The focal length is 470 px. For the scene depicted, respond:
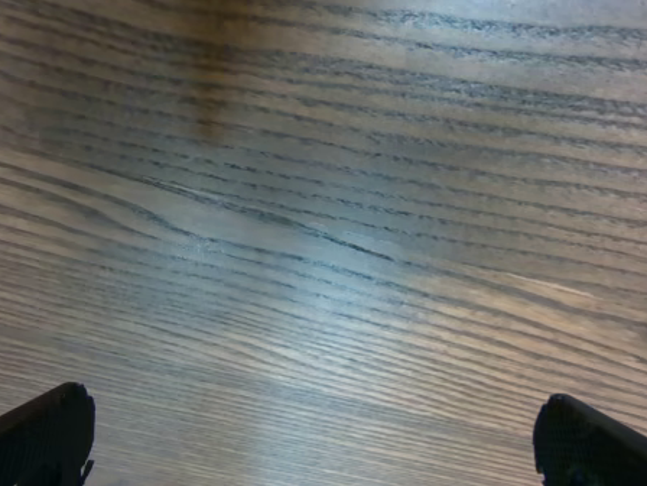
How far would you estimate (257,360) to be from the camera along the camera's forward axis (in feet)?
0.56

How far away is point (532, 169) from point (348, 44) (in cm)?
5.9

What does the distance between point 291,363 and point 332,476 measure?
7.7 cm

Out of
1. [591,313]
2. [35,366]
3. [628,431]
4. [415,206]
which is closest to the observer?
[628,431]

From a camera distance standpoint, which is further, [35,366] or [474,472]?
[474,472]

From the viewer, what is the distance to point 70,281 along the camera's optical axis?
15.2 centimetres

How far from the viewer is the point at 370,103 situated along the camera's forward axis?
4.60 inches

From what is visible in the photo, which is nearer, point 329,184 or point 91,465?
point 329,184

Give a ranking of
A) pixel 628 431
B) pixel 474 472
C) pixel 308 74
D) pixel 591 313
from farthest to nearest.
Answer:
pixel 474 472
pixel 591 313
pixel 308 74
pixel 628 431

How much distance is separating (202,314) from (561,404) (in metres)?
0.11

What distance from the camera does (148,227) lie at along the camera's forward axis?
139 mm

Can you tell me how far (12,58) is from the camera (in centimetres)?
11.2

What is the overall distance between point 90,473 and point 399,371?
0.16 meters

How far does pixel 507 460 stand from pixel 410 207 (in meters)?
0.14

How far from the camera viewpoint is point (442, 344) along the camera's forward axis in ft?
0.54

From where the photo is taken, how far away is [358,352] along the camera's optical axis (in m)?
0.17

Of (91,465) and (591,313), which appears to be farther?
(91,465)

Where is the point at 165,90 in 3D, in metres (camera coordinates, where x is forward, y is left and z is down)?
(0.115, 0.039, -0.038)

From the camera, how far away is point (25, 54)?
11.1 cm

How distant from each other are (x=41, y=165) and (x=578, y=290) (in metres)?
0.16

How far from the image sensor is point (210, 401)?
185mm

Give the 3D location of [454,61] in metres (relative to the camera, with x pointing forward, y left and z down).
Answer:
(0.111, -0.031, -0.043)

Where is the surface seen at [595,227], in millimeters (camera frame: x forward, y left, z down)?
(136, -79, -4)
